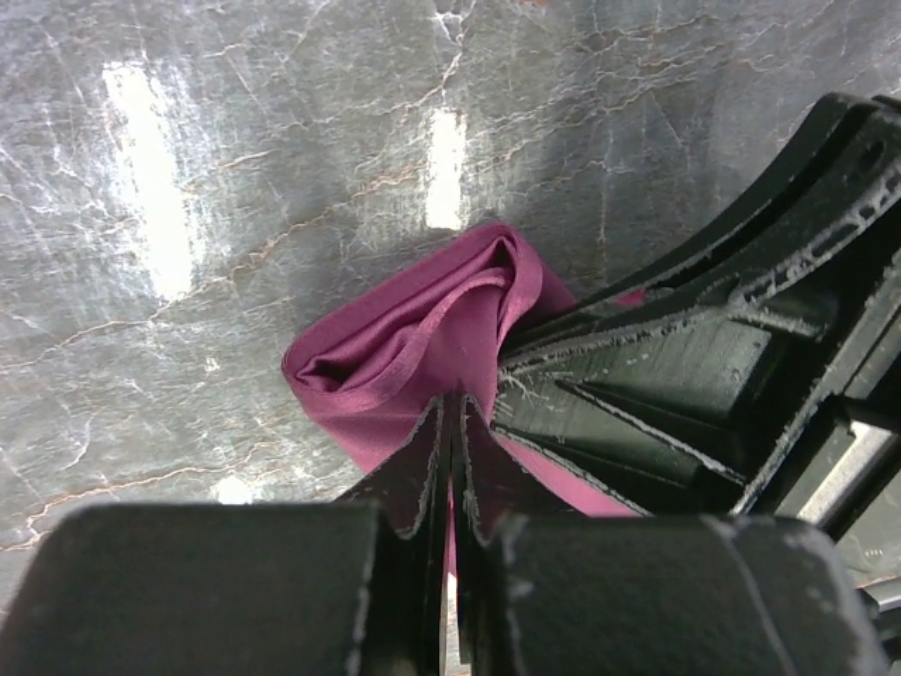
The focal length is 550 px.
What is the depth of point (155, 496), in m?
0.169
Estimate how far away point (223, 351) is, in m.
0.154
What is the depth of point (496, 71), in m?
0.139
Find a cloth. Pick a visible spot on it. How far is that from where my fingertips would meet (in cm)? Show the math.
Where the fingertips would meet: at (452, 409), depth: about 14.9 cm
Cloth: at (420, 338), depth: about 13.9 cm
Forward = object depth - fingertip depth = 13.9 - 14.9 = -1.0 cm
Right of the fingertips: about -0.8 cm
Down from the fingertips: about -1.9 cm
Total distance = sqrt(forward^2 + right^2 + down^2) = sqrt((-1.0)^2 + (-0.8)^2 + (-1.9)^2) = 2.3 cm
